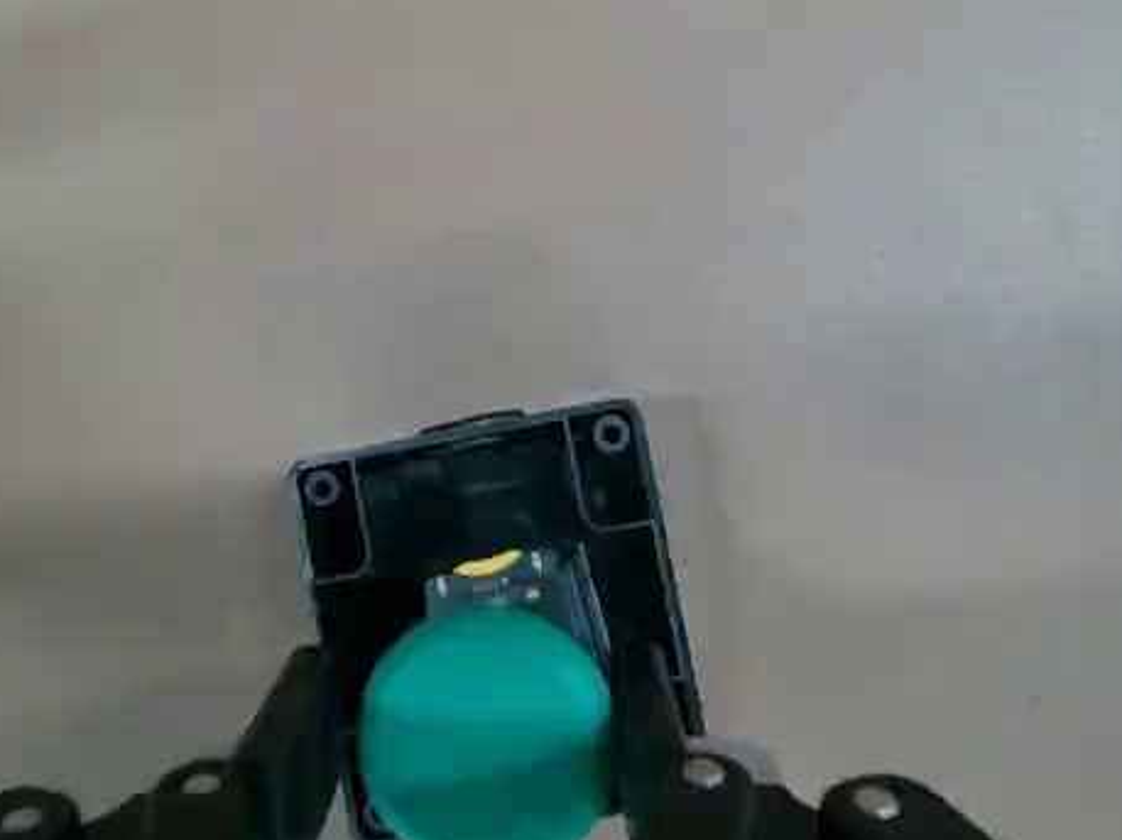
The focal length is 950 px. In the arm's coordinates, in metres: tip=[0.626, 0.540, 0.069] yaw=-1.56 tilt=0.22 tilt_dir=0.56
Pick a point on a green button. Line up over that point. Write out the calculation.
Green button: pixel (486, 743)
Spot straight below the gripper: (482, 679)
Offset right in the picture ≈ 0.003 m
Offset up in the picture ≈ -0.005 m
Picture right, in the arm's axes = (cos(yaw), sin(yaw)) = (cos(-1.56), sin(-1.56)) = (0.011, -1.000)
Picture up, in the arm's axes = (-sin(yaw), cos(yaw)) = (1.000, 0.011)
Move = offset right × picture right + offset up × picture up = 0.003 × (0.011, -1.000) + (-0.005) × (1.000, 0.011) = (-0.005, -0.003) m
Goal = tip + move = (0.626, 0.540) + (-0.005, -0.003) = (0.621, 0.537) m
Distance to move = √((-0.005)² + (-0.003)²) = 0.006 m
Lined up already (within 0.02 m)? 0.006 < 0.02, so yes
